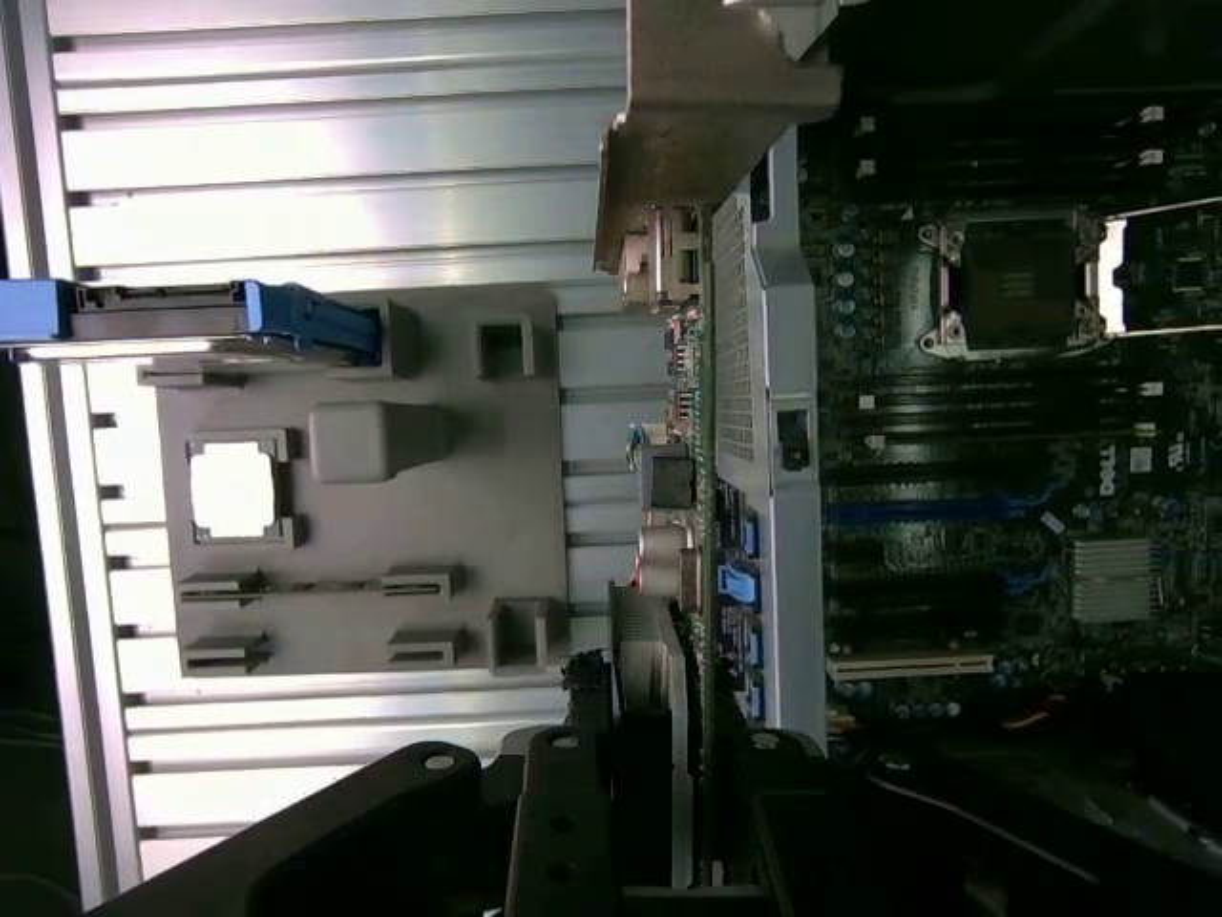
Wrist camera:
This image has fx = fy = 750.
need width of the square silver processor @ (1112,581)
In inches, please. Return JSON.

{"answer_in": 1.8}

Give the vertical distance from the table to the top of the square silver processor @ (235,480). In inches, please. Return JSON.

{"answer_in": 0.9}

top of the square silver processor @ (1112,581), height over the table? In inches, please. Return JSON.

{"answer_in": 0.6}

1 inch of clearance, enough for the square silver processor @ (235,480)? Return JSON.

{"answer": false}

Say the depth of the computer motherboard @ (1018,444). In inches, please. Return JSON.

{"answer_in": 15.5}

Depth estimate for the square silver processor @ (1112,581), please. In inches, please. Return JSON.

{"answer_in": 15.6}

